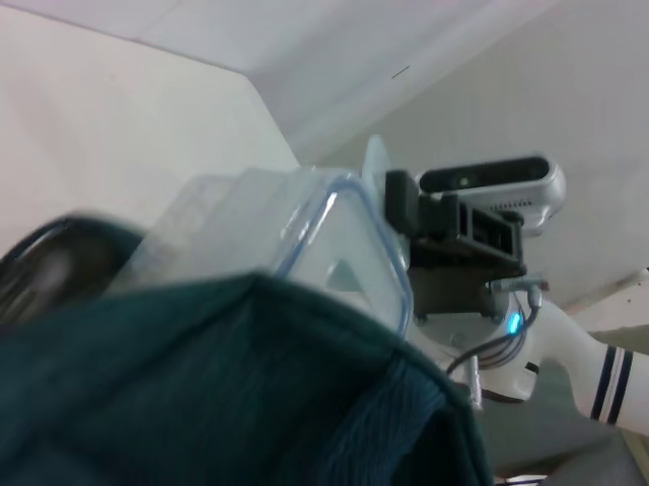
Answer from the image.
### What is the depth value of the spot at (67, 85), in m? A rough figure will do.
0.49 m

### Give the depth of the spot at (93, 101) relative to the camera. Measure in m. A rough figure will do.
0.51 m

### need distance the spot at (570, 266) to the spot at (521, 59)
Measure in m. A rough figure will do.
0.53 m

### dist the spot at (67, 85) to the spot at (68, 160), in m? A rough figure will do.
0.08 m

